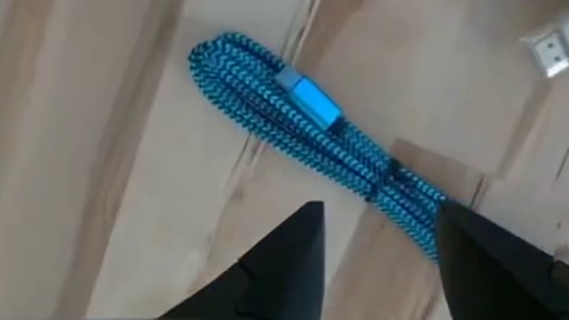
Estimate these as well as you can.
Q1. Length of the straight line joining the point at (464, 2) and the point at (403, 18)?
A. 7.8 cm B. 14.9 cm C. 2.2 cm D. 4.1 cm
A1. C

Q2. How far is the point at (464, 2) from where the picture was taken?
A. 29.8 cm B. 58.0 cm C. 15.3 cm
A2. C

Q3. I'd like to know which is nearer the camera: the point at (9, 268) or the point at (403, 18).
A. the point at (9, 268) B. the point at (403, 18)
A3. B

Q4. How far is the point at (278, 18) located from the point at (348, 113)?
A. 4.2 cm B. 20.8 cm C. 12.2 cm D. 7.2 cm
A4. A

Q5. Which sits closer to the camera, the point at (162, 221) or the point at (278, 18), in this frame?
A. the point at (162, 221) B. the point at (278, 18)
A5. B

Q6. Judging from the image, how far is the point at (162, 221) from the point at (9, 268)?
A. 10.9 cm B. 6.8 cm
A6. B

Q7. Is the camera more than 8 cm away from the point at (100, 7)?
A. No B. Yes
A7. B

